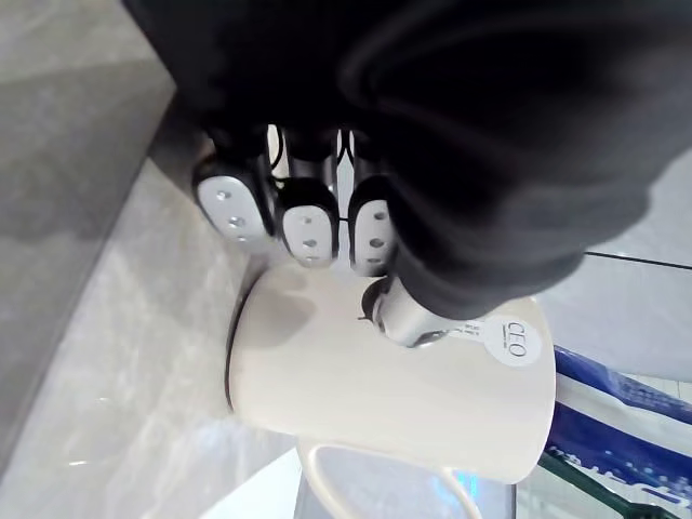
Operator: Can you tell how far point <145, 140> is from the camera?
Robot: ~11.6 centimeters
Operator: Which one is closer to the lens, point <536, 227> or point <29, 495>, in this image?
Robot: Point <536, 227>
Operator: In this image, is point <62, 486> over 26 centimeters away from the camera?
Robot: No
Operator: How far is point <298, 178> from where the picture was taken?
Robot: ~11.2 centimeters
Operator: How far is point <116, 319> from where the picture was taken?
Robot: ~11.8 centimeters
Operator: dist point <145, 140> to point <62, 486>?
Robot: ~12.2 centimeters
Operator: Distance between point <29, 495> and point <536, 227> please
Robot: ~16.1 centimeters
